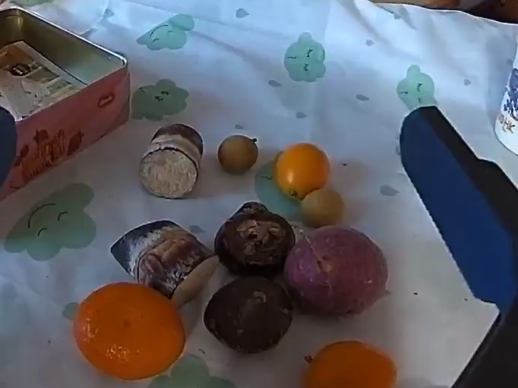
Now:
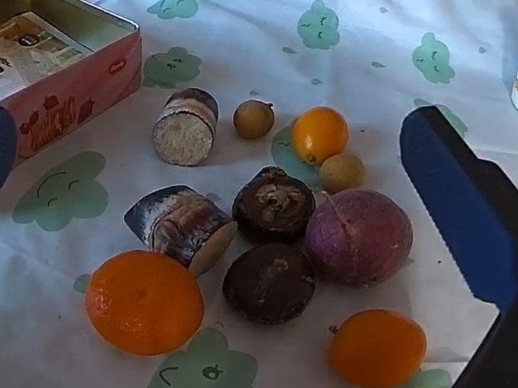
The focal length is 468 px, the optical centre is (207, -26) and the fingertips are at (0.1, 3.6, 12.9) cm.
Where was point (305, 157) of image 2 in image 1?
[287, 191]
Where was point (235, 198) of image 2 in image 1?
[218, 232]
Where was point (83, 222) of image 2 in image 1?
[72, 252]
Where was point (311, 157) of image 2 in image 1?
[293, 191]
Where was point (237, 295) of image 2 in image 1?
[217, 325]
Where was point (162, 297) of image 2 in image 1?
[146, 326]
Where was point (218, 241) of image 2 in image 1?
[200, 274]
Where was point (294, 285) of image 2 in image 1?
[272, 316]
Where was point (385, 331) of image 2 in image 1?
[358, 360]
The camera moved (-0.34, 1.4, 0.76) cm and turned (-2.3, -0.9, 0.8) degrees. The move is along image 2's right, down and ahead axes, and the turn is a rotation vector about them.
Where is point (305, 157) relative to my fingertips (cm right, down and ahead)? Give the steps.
Same point in image 1: (287, 191)
Lens distortion: too large to triangulate
Estimated depth ≈ 26.6 cm
Right of the camera ≈ 6.0 cm
Down from the camera ≈ 11.2 cm
From the fingertips = (right, down, depth) − fingertips = (6.0, 11.2, 26.6) − (0.1, 3.6, 12.9) = (5.9, 7.6, 13.7) cm
Between the fingers? no
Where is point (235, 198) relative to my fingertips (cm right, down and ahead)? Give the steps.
Same point in image 1: (218, 232)
Lens distortion: too large to triangulate
Estimated depth ≈ 22.6 cm
Right of the camera ≈ 1.5 cm
Down from the camera ≈ 11.8 cm
From the fingertips = (right, down, depth) − fingertips = (1.5, 11.8, 22.6) − (0.1, 3.6, 12.9) = (1.4, 8.2, 9.7) cm
Between the fingers? no
